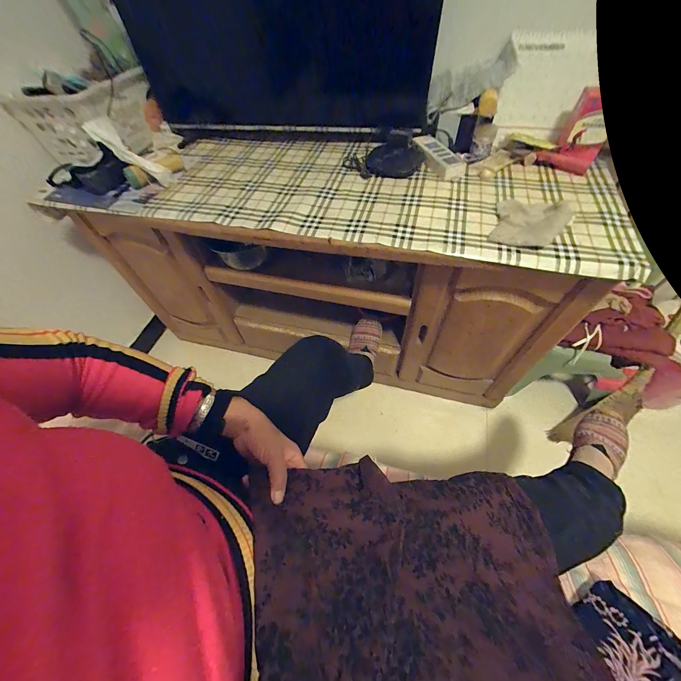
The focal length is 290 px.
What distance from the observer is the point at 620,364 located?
34.83 inches

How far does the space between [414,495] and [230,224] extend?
2.011ft

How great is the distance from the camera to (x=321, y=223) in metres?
0.622

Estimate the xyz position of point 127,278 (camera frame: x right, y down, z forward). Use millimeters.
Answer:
(-753, -219, 1028)

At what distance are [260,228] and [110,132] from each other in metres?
0.474

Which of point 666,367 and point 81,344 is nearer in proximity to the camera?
point 81,344

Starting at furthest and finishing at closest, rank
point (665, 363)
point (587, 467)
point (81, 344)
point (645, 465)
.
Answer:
point (645, 465) → point (665, 363) → point (587, 467) → point (81, 344)

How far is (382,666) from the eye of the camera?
0.881 ft

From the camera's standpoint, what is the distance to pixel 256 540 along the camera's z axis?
303mm

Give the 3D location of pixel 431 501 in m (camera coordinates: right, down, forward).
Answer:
(0.119, 0.211, 0.382)

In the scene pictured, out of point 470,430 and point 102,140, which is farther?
point 470,430

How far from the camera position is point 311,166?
2.530 ft

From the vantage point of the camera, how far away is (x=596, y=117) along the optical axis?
62.8 centimetres

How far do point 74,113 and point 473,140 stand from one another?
96.1 cm

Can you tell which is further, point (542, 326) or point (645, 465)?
point (645, 465)

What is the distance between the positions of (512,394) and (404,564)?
3.048ft

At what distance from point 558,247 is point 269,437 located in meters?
0.597

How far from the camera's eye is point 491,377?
904mm

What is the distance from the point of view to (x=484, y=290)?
0.641 meters

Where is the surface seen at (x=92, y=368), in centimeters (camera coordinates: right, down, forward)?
(-26.7, 3.0, 31.3)

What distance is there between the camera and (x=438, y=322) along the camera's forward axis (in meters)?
0.776

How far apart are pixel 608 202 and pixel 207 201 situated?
871mm

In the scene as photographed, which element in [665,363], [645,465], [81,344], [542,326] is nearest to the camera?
[81,344]
